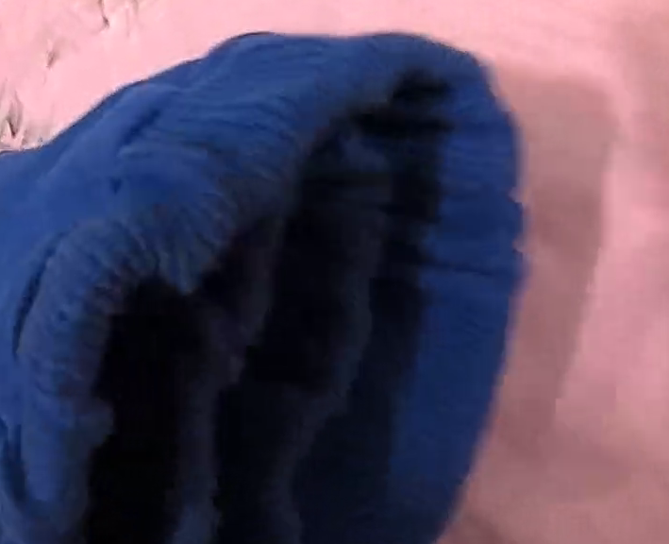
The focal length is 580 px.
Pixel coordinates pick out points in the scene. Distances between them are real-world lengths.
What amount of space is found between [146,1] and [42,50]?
0.10m

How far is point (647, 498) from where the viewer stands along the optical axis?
0.09 m

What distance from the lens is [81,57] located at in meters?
0.26

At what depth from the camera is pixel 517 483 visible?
4.03 inches

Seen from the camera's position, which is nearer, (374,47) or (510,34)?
(374,47)

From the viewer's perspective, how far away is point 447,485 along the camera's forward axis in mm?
98

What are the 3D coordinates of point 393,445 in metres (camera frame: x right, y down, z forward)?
(0.011, 0.030, 0.098)

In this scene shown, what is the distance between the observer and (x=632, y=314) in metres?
0.10

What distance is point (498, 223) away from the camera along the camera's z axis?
0.335 ft

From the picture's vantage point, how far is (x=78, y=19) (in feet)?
0.87

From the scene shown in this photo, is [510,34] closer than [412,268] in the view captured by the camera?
No

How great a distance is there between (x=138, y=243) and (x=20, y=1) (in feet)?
1.27

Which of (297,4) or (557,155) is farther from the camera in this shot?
(297,4)

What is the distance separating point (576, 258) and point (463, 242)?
0.084 ft

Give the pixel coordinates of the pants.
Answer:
[225,362]

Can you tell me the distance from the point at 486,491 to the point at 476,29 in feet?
0.35

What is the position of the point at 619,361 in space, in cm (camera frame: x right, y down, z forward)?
(5.3, 1.3, 9.8)

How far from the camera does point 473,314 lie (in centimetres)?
10.2
